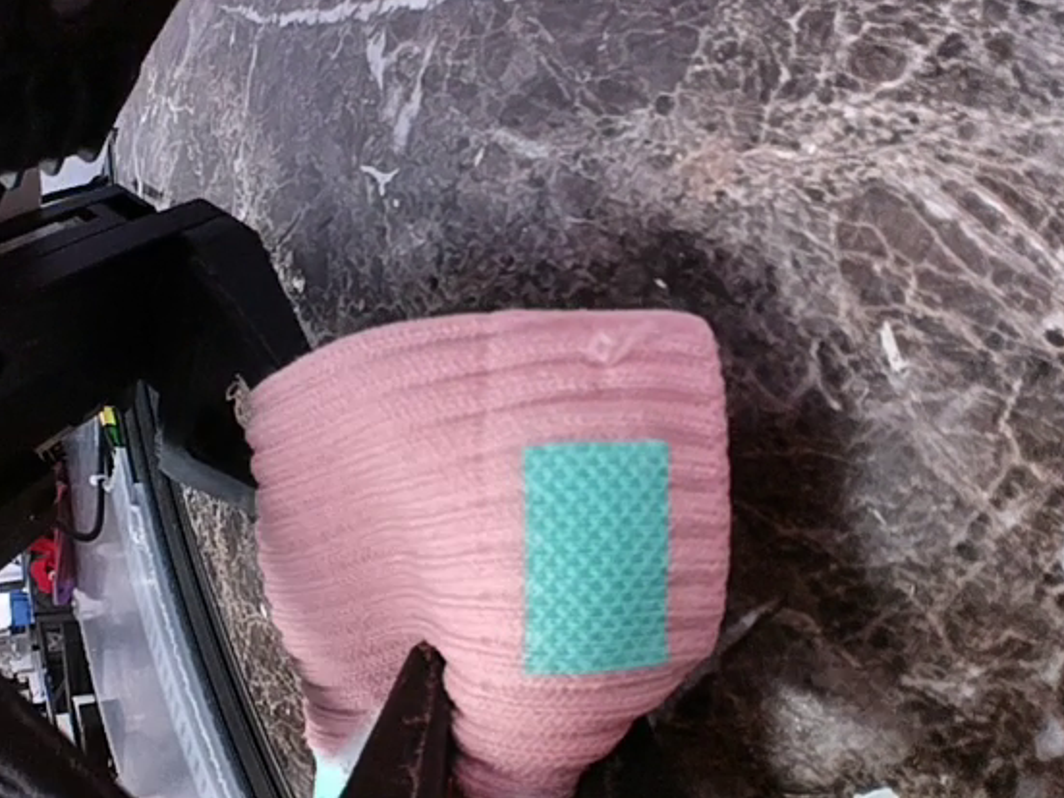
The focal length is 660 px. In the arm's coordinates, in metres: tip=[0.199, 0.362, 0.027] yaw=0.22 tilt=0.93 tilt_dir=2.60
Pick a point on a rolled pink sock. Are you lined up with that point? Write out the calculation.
Rolled pink sock: pixel (485, 520)
Where the gripper would land if it went straight down: (515, 660)
Gap right in the picture ≈ 0.009 m, after correcting for the viewing angle (in raw pixels, the point is left of the landing spot)
Gap up in the picture ≈ 0.021 m
Picture right, in the arm's axes = (cos(yaw), sin(yaw)) = (cos(0.22), sin(0.22)) = (0.976, 0.218)
Picture up, in the arm's axes = (-sin(yaw), cos(yaw)) = (-0.218, 0.976)
Move = gap right * picture right + gap up * picture up = 0.009 * (0.976, 0.218) + 0.021 * (-0.218, 0.976) = (0.004, 0.022) m
New position = tip + move = (0.199, 0.362) + (0.004, 0.022) = (0.203, 0.384) m
Distance to move = sqrt(0.004^2 + 0.022^2) = 0.022 m
Lined up (within 0.02 m)? 0.022 >= 0.02, so no
